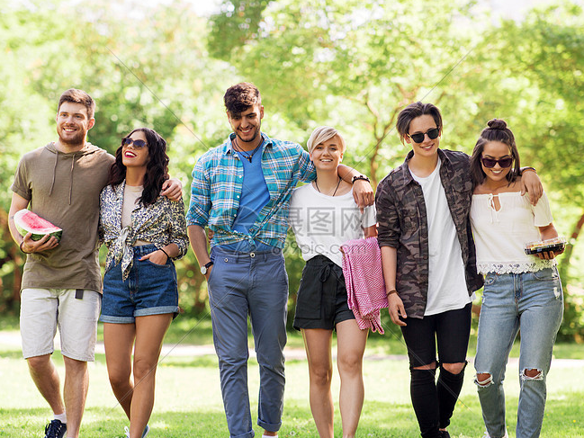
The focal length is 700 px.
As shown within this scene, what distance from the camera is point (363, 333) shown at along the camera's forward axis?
13.5 feet

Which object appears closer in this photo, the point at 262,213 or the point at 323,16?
the point at 262,213

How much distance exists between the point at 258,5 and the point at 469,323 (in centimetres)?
1479

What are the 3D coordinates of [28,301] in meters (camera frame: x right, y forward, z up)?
(-1.67, 4.41, -0.52)

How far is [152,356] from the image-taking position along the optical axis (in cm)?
420

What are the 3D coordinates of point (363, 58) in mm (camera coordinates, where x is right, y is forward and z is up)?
(1352, 13161, 3024)

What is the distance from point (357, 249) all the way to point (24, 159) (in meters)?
2.24

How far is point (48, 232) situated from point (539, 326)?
2970 mm

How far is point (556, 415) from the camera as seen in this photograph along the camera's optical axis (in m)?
6.48

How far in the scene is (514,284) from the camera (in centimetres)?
403

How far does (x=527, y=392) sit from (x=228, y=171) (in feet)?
7.23

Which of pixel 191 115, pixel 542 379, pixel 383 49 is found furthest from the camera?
pixel 191 115

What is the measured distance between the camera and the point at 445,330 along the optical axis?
413 centimetres

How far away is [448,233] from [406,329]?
0.63 metres

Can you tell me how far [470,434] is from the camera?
5.58 metres

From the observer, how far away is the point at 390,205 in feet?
13.8

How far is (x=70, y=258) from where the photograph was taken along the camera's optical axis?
4.41 m

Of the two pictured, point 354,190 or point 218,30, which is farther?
point 218,30

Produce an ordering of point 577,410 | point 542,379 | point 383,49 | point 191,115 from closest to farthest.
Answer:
point 542,379 < point 577,410 < point 383,49 < point 191,115

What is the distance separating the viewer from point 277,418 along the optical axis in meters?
4.50

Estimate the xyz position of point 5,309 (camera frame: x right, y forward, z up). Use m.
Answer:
(-9.30, 22.60, -2.95)

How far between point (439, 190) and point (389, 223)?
37 centimetres
